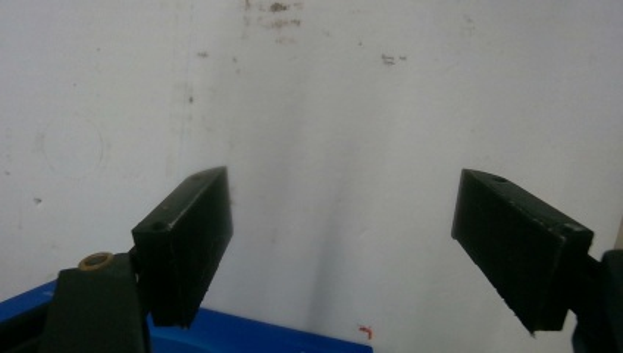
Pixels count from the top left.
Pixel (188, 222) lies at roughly 3 in from the camera.
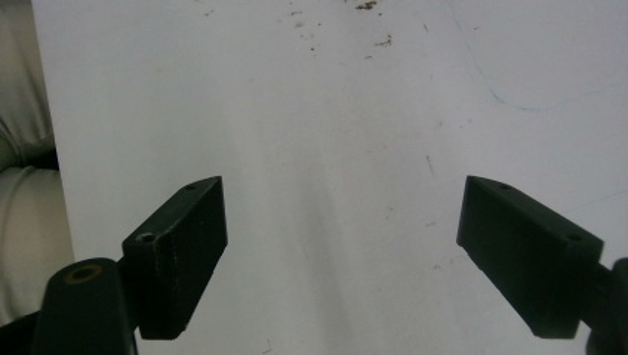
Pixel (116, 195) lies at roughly 8 in from the camera.
